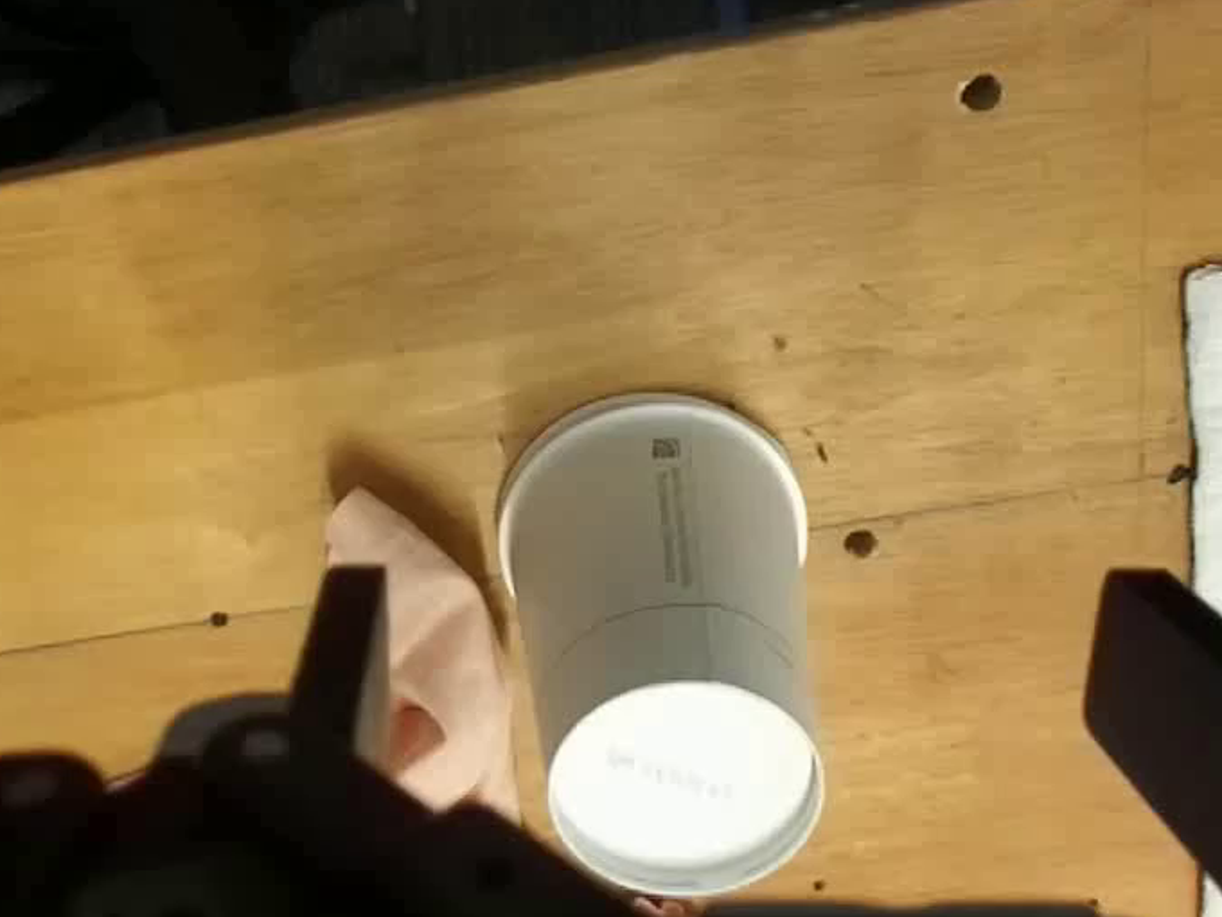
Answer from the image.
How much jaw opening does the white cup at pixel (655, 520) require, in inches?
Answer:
I'd estimate 2.6 in.
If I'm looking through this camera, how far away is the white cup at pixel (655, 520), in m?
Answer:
Estimated at 0.323 m.
